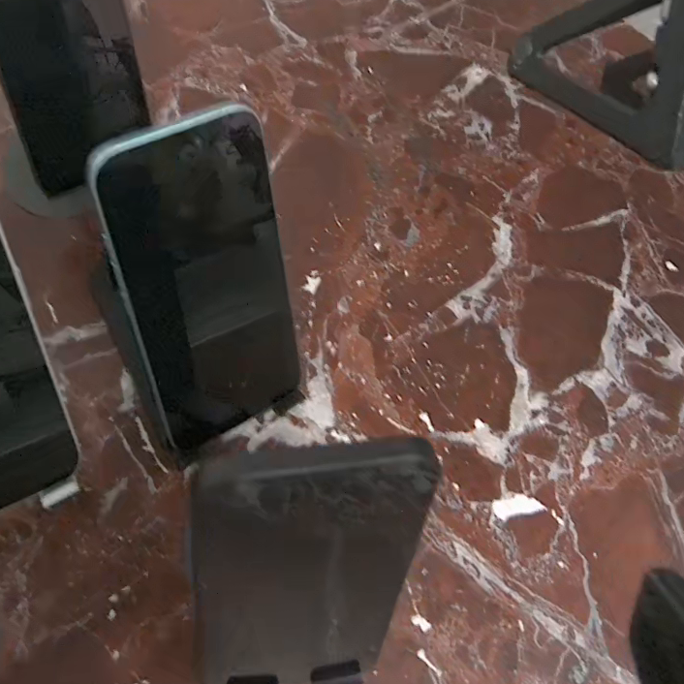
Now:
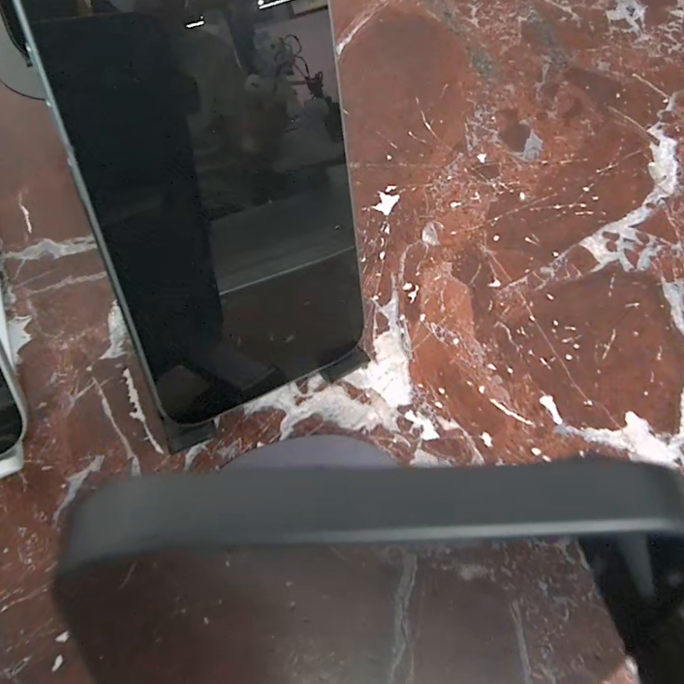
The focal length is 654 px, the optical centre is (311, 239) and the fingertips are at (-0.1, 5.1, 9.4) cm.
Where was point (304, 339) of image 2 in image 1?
[258, 386]
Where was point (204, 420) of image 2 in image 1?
[196, 448]
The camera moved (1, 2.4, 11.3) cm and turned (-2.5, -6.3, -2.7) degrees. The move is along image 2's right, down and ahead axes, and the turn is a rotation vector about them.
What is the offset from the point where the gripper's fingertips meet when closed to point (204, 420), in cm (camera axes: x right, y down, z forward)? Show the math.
In image 1: (196, 448)
Lens distortion: small
Corrected for the turn = (196, 448) rotated by (2.5, 6.3, 2.7) degrees = (261, 411)
Parallax in x = 261 − 204 = 57 px
Pixels from centre = 261 − 311 = -50 px
Depth = (focal length × move right − pixels from centre × move ahead) ÷ parallax = (654 × 1 − (-50) × 11.3) ÷ 57 = (654 − (-565)) ÷ 57 = 1219 ÷ 57 = 21.4 cm
Right of the camera ≈ -3.5 cm
Down from the camera ≈ 5.6 cm
Offset = (right, down, depth) − fingertips = (-3.5, 5.6, 21.4) − (-0.1, 5.1, 9.4) = (-3.4, 0.5, 12.0) cm
Would the fingertips close on that exact spot? no
